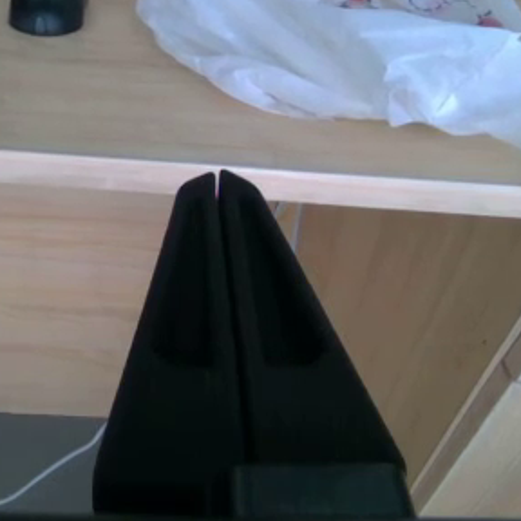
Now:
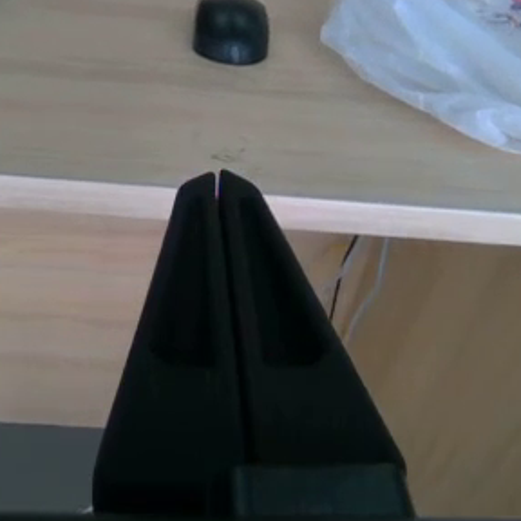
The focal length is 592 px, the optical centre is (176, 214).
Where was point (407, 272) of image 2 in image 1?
[313, 254]
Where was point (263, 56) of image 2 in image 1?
[76, 28]
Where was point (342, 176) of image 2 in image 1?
[82, 133]
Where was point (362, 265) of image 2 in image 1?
hidden
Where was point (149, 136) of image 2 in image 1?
out of view
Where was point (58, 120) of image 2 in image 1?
out of view
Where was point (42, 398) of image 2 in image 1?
out of view
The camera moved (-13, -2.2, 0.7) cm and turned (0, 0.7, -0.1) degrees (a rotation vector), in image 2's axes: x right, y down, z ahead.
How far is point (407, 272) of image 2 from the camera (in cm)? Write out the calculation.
In image 1: (313, 254)
Lens distortion: small
With the camera's turn undone = (313, 254) rotated by (0, -0.7, 0.1) degrees = (305, 254)
Parallax in x = 305 - 407 = -102 px
Pixels from centre = 305 - 176 = 129 px
Depth = (focal length * move right - pixels from centre * move ahead) / parallax = (592 * (-13) - 129 * 0.7) / (-102) = (-7696 - 90.3) / (-102) = -7786.3 / (-102) = 76.3 cm
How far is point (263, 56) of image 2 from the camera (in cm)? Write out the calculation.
In image 1: (76, 28)
Lens distortion: small
With the camera's turn undone = (76, 28) rotated by (0, -0.7, 0.1) degrees = (69, 27)
Parallax in x = 69 - 263 = -194 px
Pixels from centre = 69 - 176 = -107 px
Depth = (focal length * move right - pixels from centre * move ahead) / parallax = (592 * (-13) - (-107) * 0.7) / (-194) = (-7696 - (-74.9)) / (-194) = -7621.1 / (-194) = 39.3 cm
